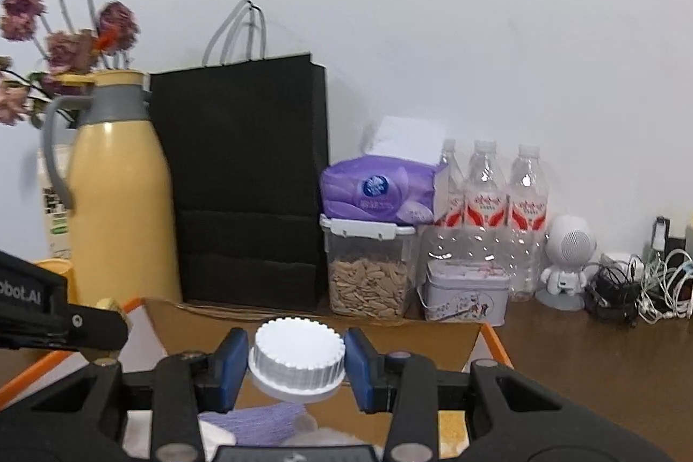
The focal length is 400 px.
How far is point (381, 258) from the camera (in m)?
0.47
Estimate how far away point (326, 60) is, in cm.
55.2
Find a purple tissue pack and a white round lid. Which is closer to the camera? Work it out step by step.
Purple tissue pack: pixel (368, 188), depth ≈ 44.7 cm
White round lid: pixel (296, 355), depth ≈ 12.7 cm
Depths: 12.7 < 44.7
Answer: white round lid
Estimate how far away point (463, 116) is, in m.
0.52
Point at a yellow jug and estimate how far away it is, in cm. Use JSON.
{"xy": [114, 190], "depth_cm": 40.8}
